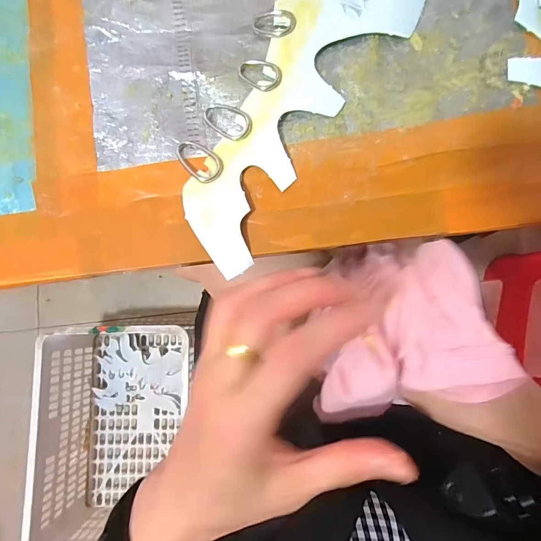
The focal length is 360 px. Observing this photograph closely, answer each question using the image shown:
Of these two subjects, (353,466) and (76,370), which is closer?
(353,466)

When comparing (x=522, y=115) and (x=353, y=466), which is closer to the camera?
(x=353, y=466)

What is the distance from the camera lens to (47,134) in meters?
0.241

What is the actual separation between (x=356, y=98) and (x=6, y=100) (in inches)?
9.28

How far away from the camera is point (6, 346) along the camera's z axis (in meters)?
1.003

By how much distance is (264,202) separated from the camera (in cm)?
23.0

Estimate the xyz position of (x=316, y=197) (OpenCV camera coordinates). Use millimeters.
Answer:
(29, -47, 228)

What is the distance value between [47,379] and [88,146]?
70.3 cm

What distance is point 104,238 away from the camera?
228mm

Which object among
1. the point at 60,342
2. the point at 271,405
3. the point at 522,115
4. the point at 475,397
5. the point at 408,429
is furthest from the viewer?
the point at 60,342

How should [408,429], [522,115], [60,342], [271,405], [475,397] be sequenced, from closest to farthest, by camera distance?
1. [271,405]
2. [475,397]
3. [522,115]
4. [408,429]
5. [60,342]

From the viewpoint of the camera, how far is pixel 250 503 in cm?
17.0

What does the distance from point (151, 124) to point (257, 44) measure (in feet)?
0.297

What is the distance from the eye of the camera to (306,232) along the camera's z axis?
22.8 cm

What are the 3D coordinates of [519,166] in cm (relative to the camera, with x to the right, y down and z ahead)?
(15.7, -6.6, 22.6)

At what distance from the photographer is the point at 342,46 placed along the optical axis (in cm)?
24.2

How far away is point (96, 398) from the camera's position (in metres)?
0.901

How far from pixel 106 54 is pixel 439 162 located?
0.770 feet

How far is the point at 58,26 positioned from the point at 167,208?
0.496 ft

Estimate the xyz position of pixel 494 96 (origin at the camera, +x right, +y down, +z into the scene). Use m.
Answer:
(0.144, -0.113, 0.231)

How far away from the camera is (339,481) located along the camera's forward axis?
165 millimetres

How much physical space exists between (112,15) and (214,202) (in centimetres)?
15.6
